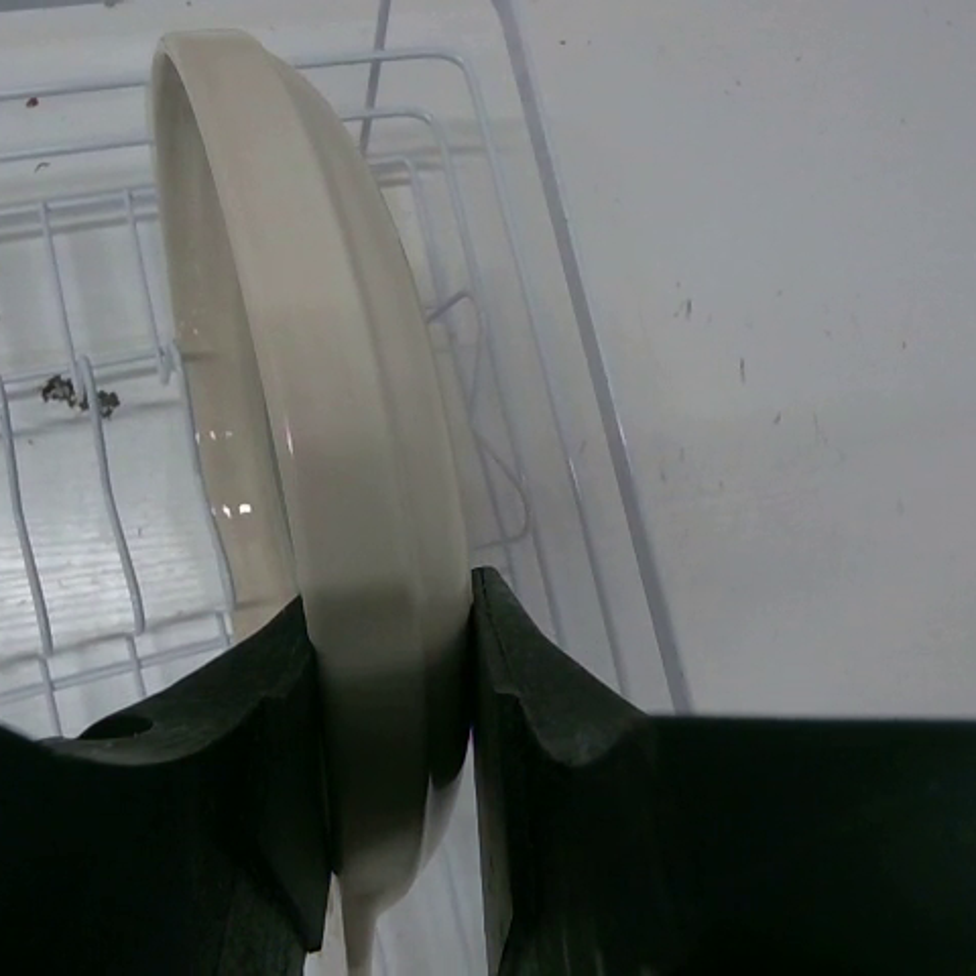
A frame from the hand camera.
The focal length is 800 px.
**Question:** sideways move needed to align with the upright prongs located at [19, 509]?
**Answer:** From here, 15.4 centimeters to the left.

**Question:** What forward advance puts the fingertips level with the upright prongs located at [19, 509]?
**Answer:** Something like 10.2 centimeters.

